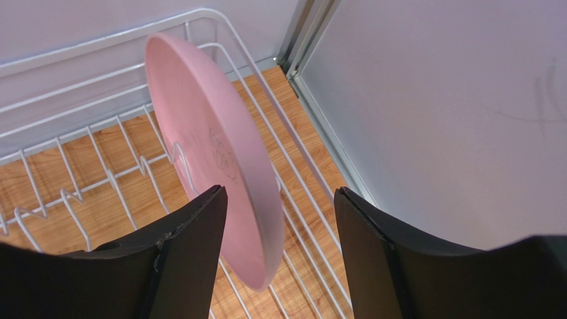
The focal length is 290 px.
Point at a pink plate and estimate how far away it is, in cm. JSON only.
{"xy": [213, 105], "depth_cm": 13.5}
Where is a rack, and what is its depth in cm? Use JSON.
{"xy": [308, 289], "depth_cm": 31.3}
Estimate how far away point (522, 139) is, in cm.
20.8
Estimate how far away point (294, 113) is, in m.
0.365
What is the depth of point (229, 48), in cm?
31.8
